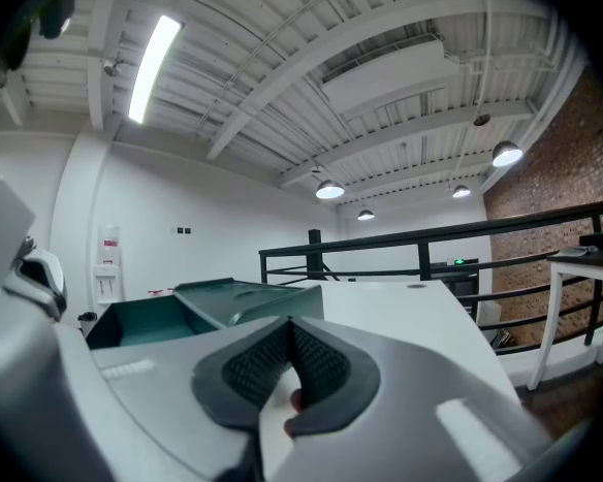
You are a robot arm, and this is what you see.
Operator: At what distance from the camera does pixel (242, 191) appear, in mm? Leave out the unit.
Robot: 2583
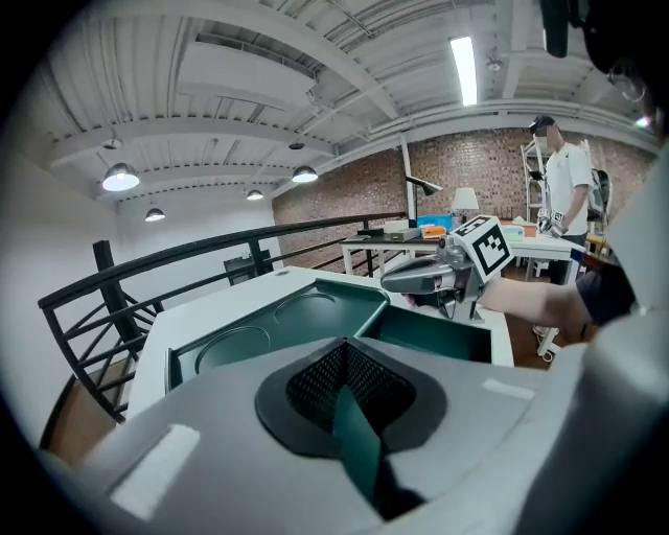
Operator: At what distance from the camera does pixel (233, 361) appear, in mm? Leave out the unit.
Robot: 194
